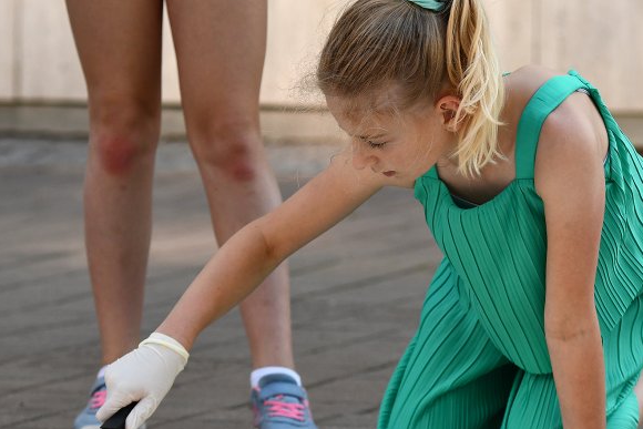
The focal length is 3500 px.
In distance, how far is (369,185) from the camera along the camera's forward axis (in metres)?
5.84

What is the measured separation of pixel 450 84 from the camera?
5.37 metres

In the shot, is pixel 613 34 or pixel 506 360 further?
pixel 613 34

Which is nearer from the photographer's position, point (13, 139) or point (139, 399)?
point (139, 399)

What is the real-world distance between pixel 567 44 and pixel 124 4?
36.4ft

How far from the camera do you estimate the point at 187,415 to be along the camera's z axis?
298 inches

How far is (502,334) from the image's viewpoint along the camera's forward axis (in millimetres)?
6076

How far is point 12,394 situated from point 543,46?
10357 millimetres

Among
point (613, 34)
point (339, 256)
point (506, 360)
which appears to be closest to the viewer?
point (506, 360)

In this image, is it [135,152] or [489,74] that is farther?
[135,152]

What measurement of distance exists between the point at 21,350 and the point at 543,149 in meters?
3.66

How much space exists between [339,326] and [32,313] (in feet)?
3.15

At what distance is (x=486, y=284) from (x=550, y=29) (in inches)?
479

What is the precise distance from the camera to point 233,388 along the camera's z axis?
8140mm

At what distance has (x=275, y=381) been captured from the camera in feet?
23.1

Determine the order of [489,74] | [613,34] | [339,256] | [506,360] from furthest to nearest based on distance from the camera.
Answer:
1. [613,34]
2. [339,256]
3. [506,360]
4. [489,74]

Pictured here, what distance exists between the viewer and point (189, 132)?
284 inches

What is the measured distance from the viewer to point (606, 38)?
1792cm

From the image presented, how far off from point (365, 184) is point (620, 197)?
0.50m

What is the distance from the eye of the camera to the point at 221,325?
9.89 m

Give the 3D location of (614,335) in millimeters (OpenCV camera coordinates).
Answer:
(522, 215, 6225)

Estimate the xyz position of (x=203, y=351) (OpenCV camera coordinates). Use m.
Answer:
(-0.31, 0.36, 9.10)

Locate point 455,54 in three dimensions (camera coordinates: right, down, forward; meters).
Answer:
(0.20, -0.24, 5.34)
